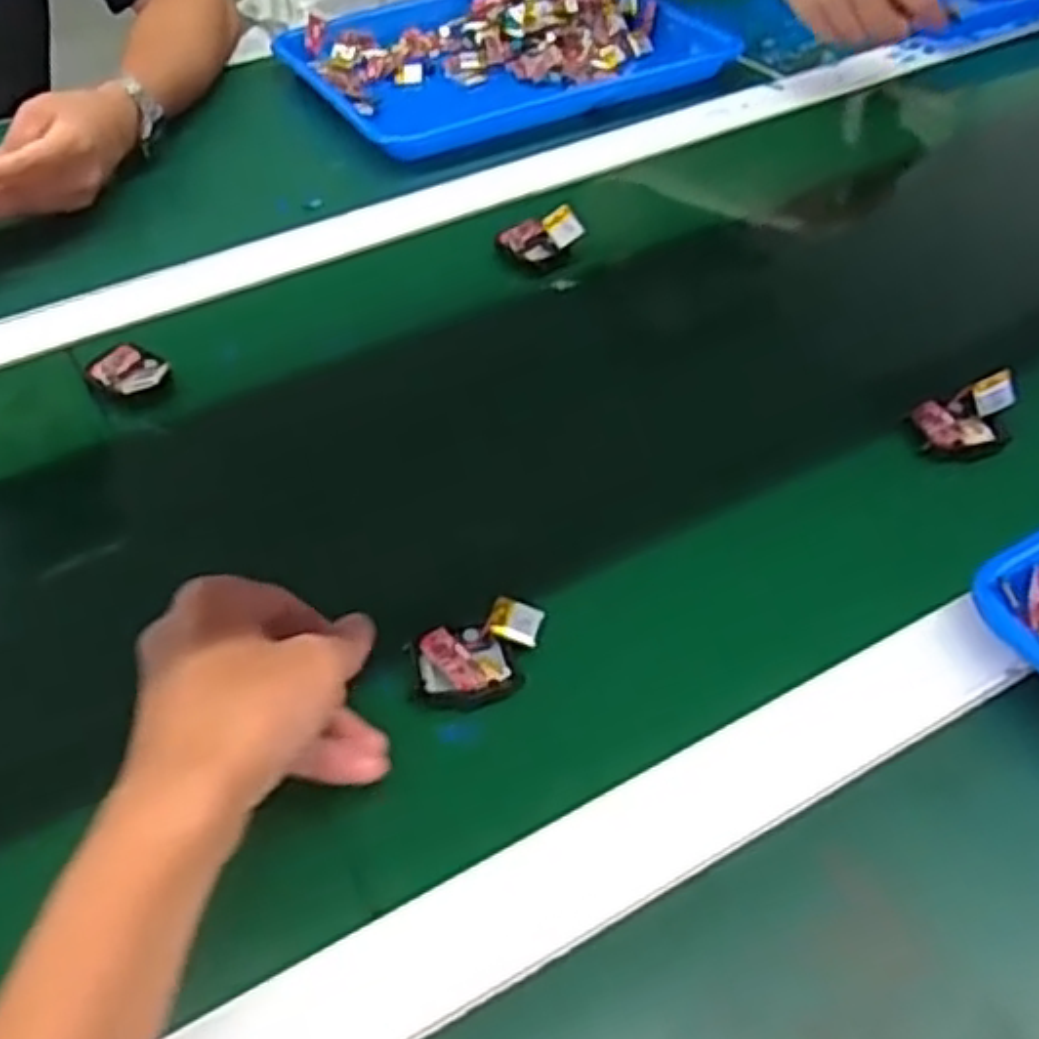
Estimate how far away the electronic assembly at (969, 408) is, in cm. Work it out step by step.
Edges: (918, 440), (1017, 398)
True size: about 5.5 cm
Apparent size = sqrt((1017 - 918)^2 + (440 - 398)^2) = 108 px
Focal length: about 1090 px
Depth = focal length * true size / apparent size = 1090 * 5.5 / 108 = 55.5 cm
